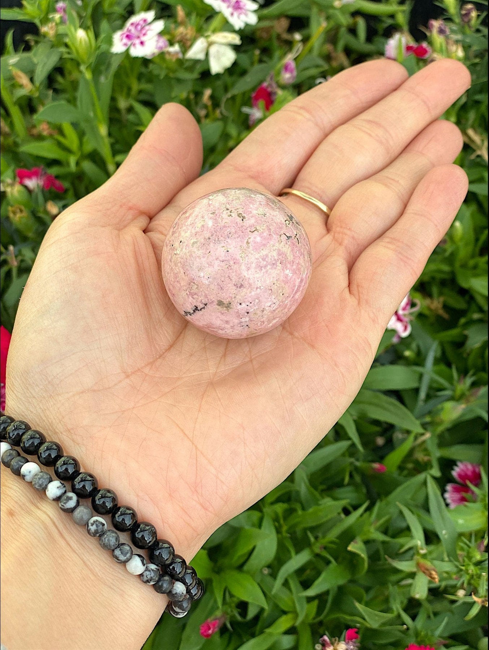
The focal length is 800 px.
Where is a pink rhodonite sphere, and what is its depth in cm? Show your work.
Location: (237, 263)
Endpoints: (203, 328), (269, 195)
Size in the image = sqrt((269 - 203)**2 + (328 - 195)**2) = 148 px
Actual size ~ 4.1 cm
Depth = focal length * actual size / size in the image = 800 * 4.1 / 148 = 22.2 cm
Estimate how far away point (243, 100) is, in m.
0.330
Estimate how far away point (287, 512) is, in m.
0.261
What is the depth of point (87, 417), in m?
0.223
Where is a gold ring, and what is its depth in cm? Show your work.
Location: (307, 199)
Endpoints: (284, 188), (330, 210)
Size in the image = sqrt((330 - 284)**2 + (210 - 188)**2) = 51 px
Actual size ~ 1.7 cm
Depth = focal length * actual size / size in the image = 800 * 1.7 / 51 = 26.7 cm
